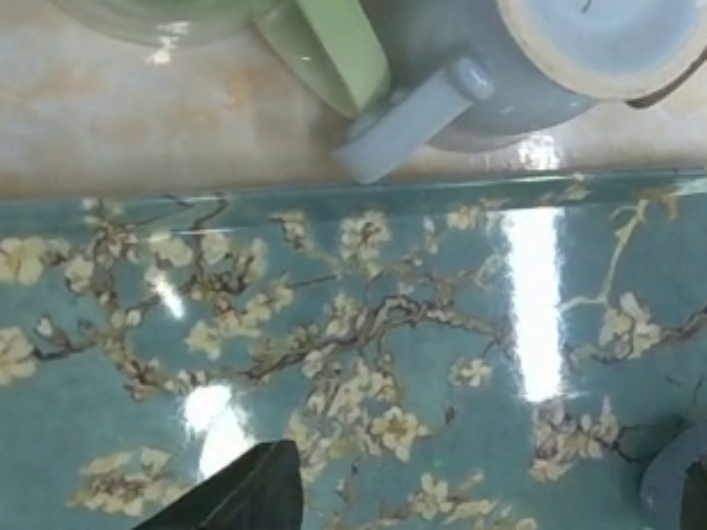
Looking at this photo, what's the depth of the surface at [223, 285]? (Unit: metres) 0.311
Find the distance between the surface at [375, 446] and the camera. (Unit: metres) 0.327
Not the pixel distance, the real one: how far is the surface at [223, 285] from the surface at [235, 388]? (Unit: metres) 0.032
I'd like the distance from the camera to the surface at [214, 464]. (Unit: metres) 0.314
